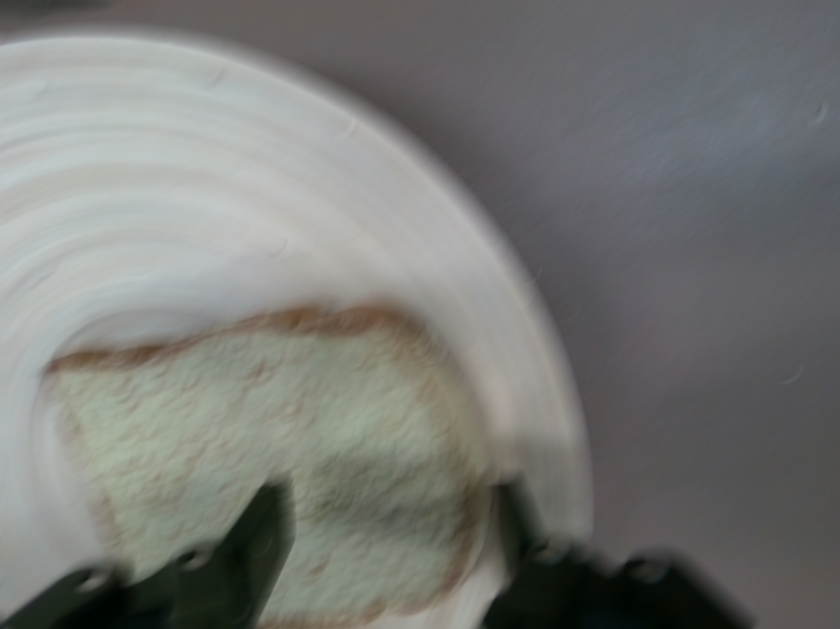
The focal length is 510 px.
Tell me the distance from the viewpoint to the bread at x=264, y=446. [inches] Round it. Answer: 6 inches
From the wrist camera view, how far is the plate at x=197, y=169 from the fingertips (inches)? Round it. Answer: 5 inches
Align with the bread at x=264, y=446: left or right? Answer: left
